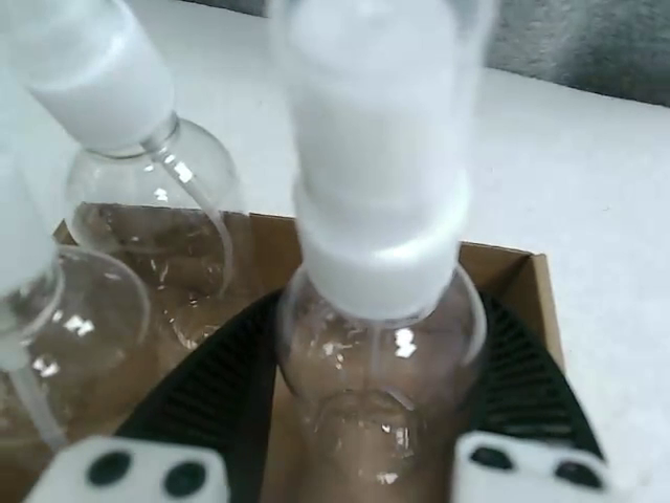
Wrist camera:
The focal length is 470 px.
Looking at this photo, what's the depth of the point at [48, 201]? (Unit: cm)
24.1 cm
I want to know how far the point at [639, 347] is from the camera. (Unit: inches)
7.5 in
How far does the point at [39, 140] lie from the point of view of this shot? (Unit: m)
0.271 m
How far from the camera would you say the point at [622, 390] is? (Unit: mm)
178 mm
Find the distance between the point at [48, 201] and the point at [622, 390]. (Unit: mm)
274 mm
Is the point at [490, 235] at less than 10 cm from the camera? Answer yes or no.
no
